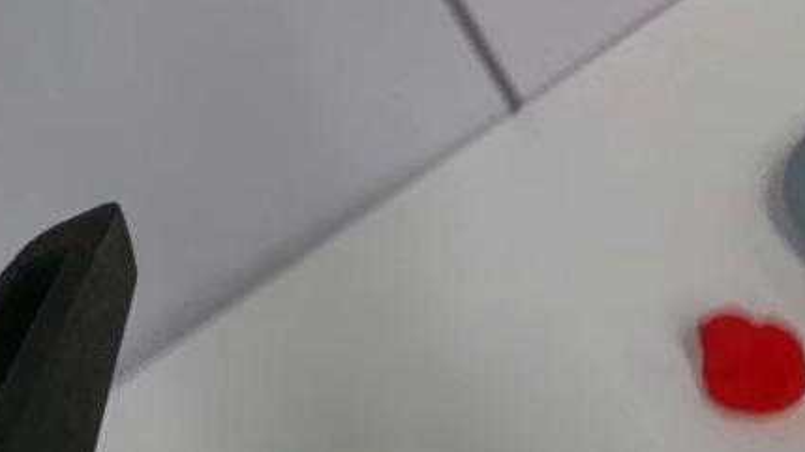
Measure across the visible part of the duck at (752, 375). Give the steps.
Physical span ~ 4.7 cm
Opposite edges: (752, 314), (752, 419)
Span in the image = 419 - 314 = 105 px
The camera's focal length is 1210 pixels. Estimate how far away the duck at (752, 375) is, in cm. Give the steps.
Distance from the camera = focal length * physical span / span in the image = 1210 * 4.7 / 105 = 54.2 cm
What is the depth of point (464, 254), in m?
0.65
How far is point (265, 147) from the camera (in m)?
0.64
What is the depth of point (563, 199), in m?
0.65
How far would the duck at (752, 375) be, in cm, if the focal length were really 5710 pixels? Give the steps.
Distance from the camera = focal length * physical span / span in the image = 5710 * 4.7 / 105 = 255.6 cm
